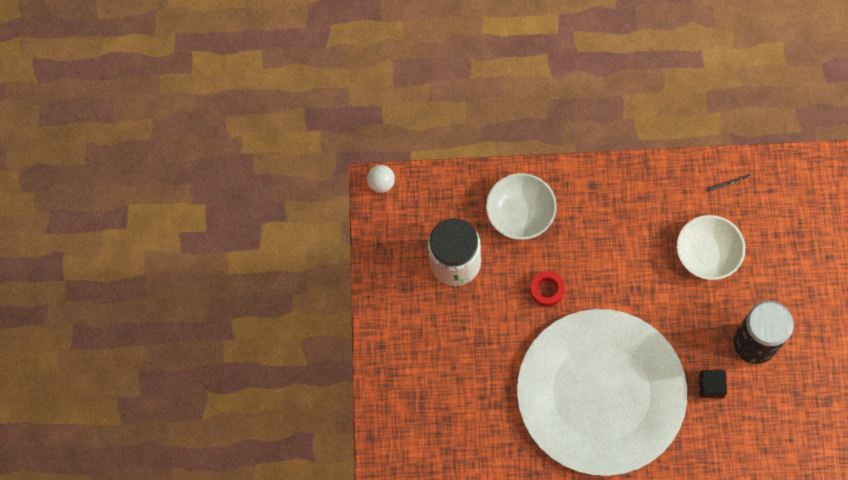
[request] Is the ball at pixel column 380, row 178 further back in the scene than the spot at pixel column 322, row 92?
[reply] Nope
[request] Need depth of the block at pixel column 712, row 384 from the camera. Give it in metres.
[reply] 2.07
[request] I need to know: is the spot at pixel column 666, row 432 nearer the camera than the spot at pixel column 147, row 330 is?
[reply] Yep
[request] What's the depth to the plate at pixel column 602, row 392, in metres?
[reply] 2.10
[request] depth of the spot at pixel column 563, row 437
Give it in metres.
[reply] 2.08
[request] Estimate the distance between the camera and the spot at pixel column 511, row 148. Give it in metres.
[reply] 3.17
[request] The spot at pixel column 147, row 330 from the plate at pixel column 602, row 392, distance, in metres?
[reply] 1.31
